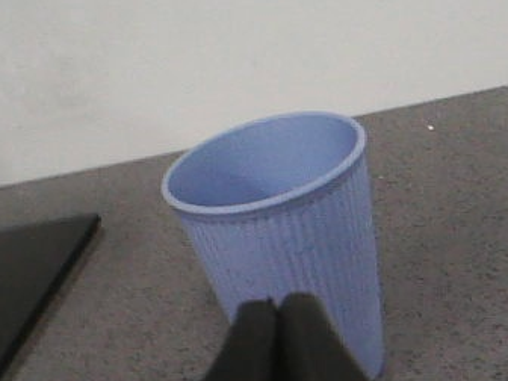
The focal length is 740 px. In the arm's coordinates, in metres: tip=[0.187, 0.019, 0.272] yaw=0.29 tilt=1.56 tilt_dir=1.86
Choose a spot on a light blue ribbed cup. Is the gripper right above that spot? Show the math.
Light blue ribbed cup: pixel (300, 235)
Where the gripper would land: below the picture
Gap right in the picture ≈ -0.009 m
Gap up in the picture ≈ 0.134 m
Picture right, in the arm's axes = (cos(yaw), sin(yaw)) = (cos(0.29), sin(0.29)) = (0.958, 0.286)
Picture up, in the arm's axes = (-sin(yaw), cos(yaw)) = (-0.286, 0.958)
Move = gap right × picture right + gap up × picture up = -0.009 × (0.958, 0.286) + 0.134 × (-0.286, 0.958) = (-0.047, 0.126) m
Goal = tip + move = (0.187, 0.019) + (-0.047, 0.126) = (0.140, 0.145) m
Length of the move = √((-0.047)² + 0.126²) = 0.134 m
Lined up (within 0.02 m)? 0.134 ≥ 0.02, so no
